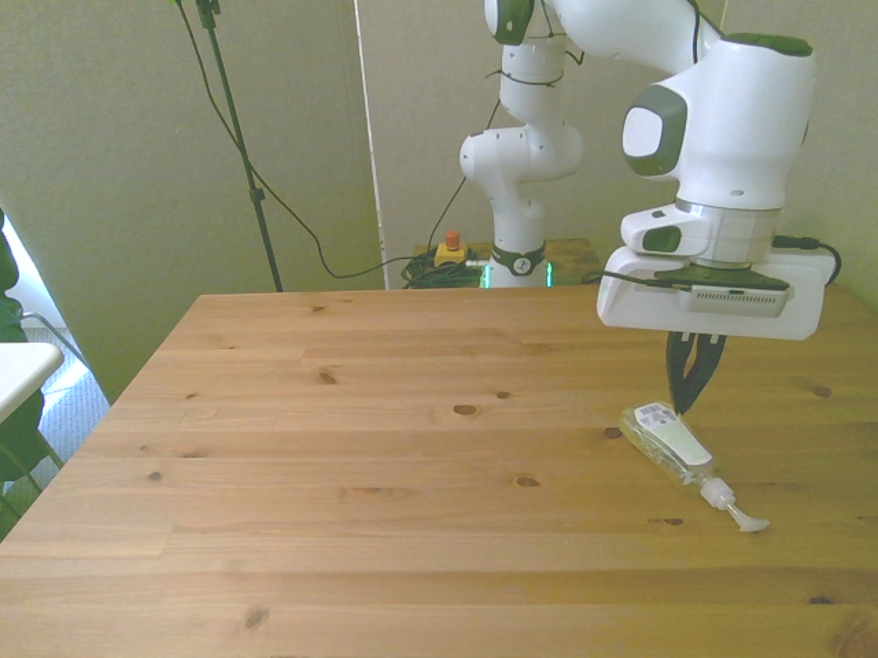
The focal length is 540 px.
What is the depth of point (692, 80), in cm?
47.3
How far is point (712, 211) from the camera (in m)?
0.46
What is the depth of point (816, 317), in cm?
49.5
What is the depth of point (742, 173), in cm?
44.0
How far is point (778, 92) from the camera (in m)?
0.41
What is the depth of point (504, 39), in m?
0.80
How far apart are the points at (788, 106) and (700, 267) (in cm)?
14.0
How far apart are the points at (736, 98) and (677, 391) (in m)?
0.28
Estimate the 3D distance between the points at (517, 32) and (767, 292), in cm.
52.0
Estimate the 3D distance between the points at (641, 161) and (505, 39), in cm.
39.5
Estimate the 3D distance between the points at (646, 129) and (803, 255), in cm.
18.1
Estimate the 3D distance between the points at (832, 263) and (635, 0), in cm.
35.4
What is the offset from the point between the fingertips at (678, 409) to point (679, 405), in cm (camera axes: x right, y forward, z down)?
-0.5, -1.4, -0.6
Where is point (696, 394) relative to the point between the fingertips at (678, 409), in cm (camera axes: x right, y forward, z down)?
0.8, -2.2, -1.9
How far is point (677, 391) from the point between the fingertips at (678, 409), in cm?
3.0
